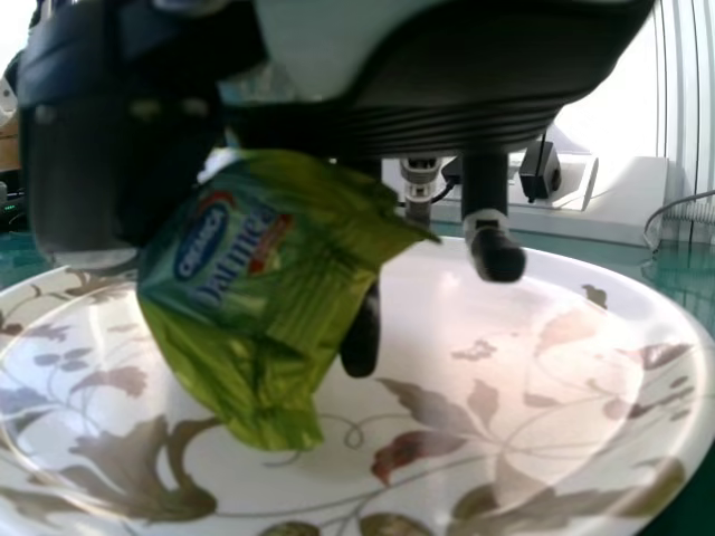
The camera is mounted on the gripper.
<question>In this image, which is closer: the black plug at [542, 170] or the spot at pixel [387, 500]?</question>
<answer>The spot at pixel [387, 500]</answer>
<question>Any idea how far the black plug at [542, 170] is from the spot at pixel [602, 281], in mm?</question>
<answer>278 mm</answer>
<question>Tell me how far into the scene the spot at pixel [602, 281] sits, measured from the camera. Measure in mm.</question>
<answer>182 mm</answer>
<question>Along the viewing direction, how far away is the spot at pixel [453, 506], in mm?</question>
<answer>64 mm</answer>
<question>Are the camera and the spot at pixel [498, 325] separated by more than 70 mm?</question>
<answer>Yep</answer>
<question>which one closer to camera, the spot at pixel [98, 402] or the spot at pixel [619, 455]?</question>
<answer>The spot at pixel [619, 455]</answer>
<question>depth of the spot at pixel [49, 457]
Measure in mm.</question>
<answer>65 mm</answer>
